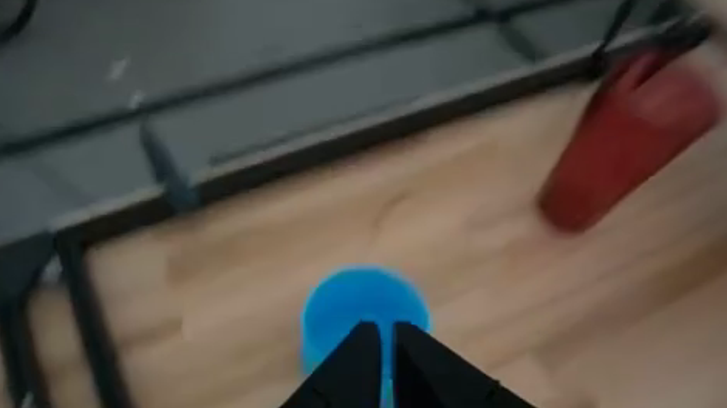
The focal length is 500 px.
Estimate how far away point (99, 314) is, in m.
0.41
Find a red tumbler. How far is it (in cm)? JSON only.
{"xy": [655, 107], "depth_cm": 36.7}
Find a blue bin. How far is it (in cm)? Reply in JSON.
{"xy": [365, 294], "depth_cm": 36.1}
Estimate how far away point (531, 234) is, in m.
0.49
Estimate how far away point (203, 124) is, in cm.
173.4
